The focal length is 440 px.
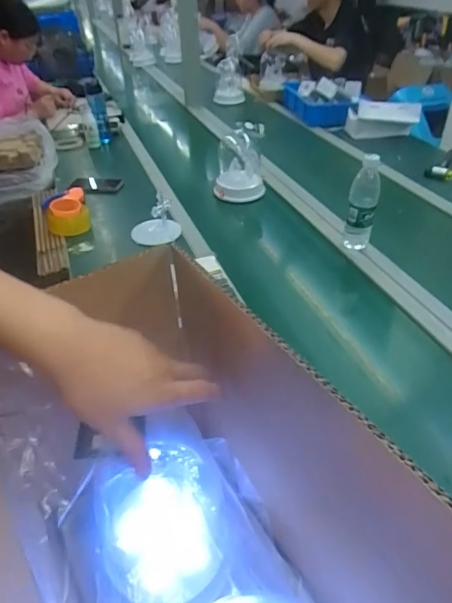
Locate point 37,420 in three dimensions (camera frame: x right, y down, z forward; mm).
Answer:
(-164, 104, 382)

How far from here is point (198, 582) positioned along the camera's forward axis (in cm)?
46.7

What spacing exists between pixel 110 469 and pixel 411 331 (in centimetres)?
102.6

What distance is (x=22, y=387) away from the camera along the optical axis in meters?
0.382

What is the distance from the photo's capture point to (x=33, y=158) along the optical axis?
1457 mm

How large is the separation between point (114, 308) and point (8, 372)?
0.106 meters

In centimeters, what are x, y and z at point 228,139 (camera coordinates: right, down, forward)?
(0.8, -49.5, 134.0)

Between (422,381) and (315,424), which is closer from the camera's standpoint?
(315,424)

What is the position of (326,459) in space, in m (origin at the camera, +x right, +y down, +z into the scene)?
(0.118, 0.185, 0.515)

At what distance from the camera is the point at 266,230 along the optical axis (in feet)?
4.668

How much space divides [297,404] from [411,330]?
82.0 cm

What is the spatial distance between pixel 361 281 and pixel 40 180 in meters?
1.064

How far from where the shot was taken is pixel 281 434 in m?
0.511

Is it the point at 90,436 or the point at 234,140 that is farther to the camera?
the point at 234,140

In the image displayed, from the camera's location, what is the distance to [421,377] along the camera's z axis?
115.2cm

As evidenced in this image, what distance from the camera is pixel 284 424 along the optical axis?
51.0 centimetres

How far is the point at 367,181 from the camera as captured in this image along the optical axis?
1028 mm

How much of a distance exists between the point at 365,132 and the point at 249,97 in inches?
30.00

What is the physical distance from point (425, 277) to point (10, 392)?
1.245 m

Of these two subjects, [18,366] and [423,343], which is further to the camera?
[423,343]

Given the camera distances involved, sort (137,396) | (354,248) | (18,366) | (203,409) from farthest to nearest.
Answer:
(354,248) > (203,409) > (18,366) > (137,396)

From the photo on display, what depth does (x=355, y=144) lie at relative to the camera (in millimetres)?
1944

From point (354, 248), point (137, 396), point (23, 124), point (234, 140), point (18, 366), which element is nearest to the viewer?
point (137, 396)
